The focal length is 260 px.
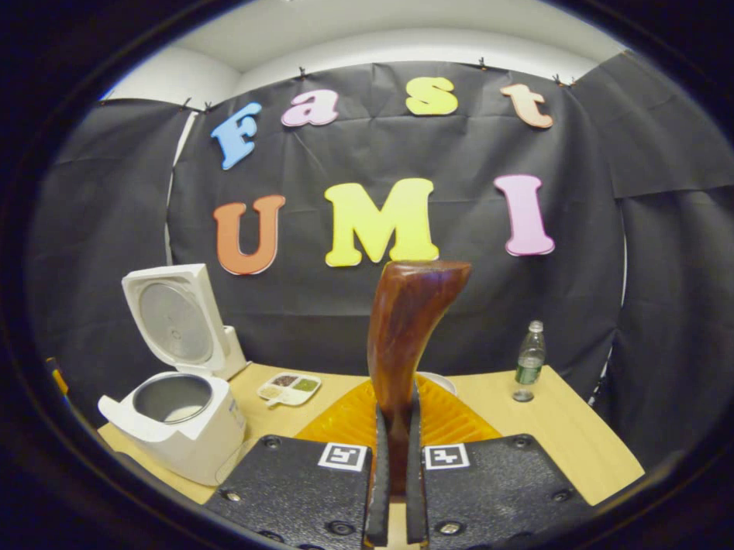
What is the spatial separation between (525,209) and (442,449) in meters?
0.802

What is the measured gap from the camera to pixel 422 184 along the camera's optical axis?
0.727 meters

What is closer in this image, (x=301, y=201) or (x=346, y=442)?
(x=346, y=442)

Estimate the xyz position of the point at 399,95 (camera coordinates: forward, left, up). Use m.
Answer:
(0.699, -0.092, 0.775)

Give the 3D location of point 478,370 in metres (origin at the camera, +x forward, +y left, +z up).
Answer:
(0.716, -0.367, -0.369)

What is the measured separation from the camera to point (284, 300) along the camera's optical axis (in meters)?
0.805

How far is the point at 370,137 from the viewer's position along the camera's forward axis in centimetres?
74.2

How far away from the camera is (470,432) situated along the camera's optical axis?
73 mm

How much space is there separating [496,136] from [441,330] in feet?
2.549

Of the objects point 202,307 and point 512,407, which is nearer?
point 202,307

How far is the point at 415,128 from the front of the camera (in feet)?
2.320

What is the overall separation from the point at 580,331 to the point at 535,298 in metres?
0.264

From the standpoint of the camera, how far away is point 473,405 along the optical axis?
1.572ft

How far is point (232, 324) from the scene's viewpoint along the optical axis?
819mm

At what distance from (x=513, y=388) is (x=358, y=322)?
1.667 ft

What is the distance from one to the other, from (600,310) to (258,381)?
1205 mm

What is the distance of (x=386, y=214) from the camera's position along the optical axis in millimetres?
755

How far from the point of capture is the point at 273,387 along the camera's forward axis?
0.608m

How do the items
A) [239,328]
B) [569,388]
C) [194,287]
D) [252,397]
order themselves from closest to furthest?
[194,287], [569,388], [252,397], [239,328]

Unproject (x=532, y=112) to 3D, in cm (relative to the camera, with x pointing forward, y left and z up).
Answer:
(59.1, -60.6, 73.3)

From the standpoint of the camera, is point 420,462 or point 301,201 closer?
point 420,462

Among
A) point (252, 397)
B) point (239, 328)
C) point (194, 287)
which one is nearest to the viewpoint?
point (194, 287)

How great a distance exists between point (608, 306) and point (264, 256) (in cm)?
126.5
